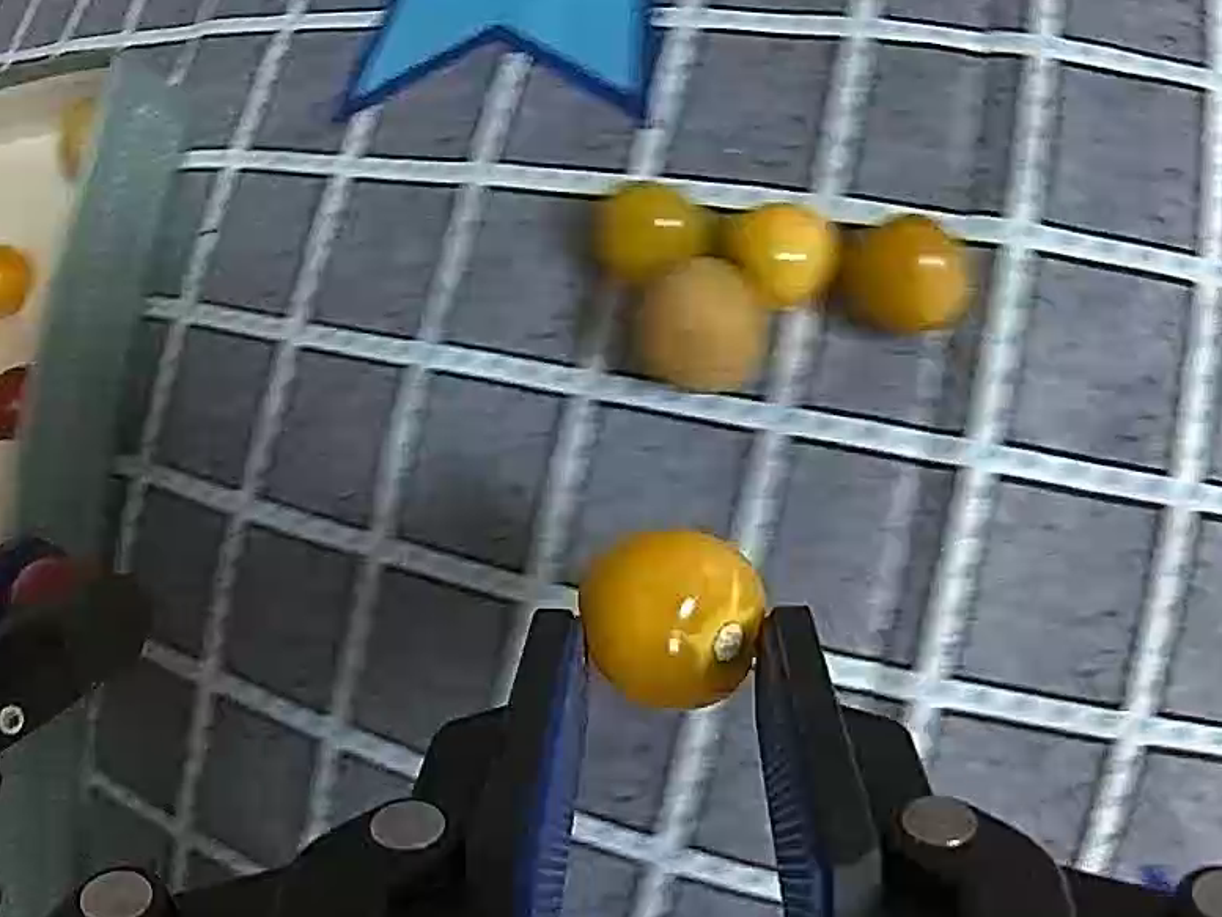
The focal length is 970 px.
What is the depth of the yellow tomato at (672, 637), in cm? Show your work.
Actual size: about 2.3 cm
Edges: (672, 530), (672, 710)
Apparent size = 710 - 530 = 180 px
Distance from the camera = focal length * actual size / apparent size = 970 * 2.3 / 180 = 12.4 cm
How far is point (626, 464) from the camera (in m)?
0.190
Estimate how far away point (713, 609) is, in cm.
11.5
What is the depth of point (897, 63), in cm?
19.0
